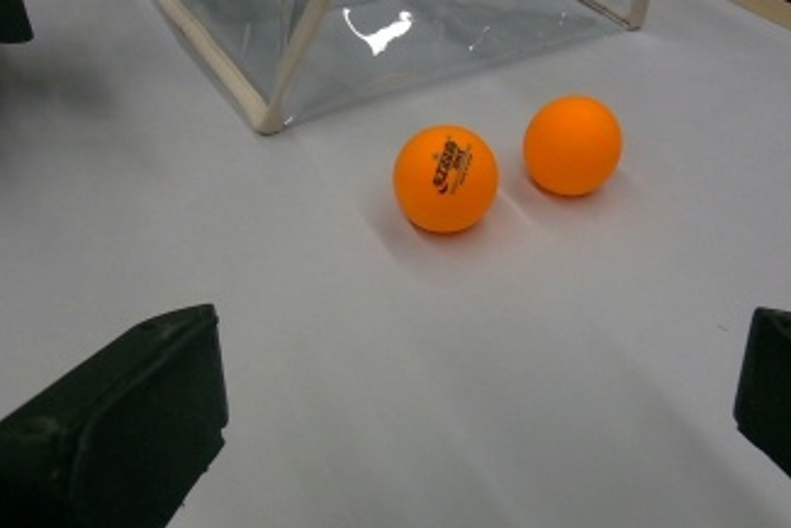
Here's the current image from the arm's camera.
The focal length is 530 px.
Does the orange ball seen at x=573, y=135 measure wider than 2 centimeters across?
(A) No (B) Yes
(B) Yes

Give the depth of the orange ball seen at x=573, y=135 relative to the camera.
(A) 20.2 centimeters (B) 82.1 centimeters (C) 40.7 centimeters (D) 165.4 centimeters
(A) 20.2 centimeters

